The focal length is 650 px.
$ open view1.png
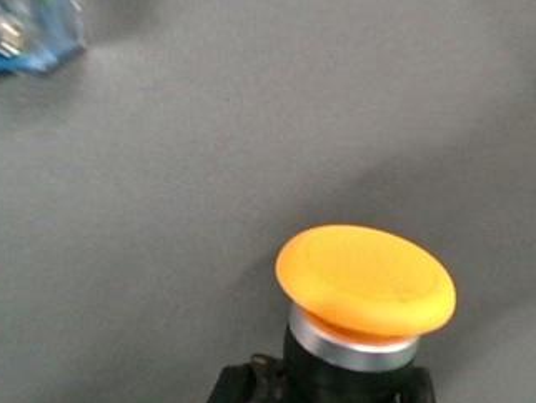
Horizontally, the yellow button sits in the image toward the right.
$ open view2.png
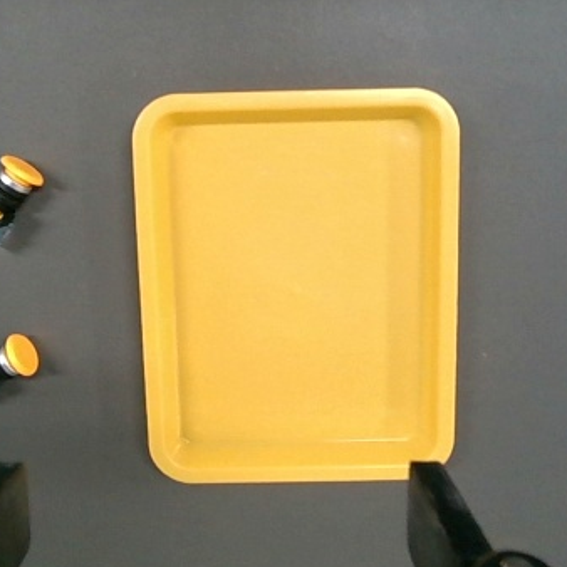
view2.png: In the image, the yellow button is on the left.
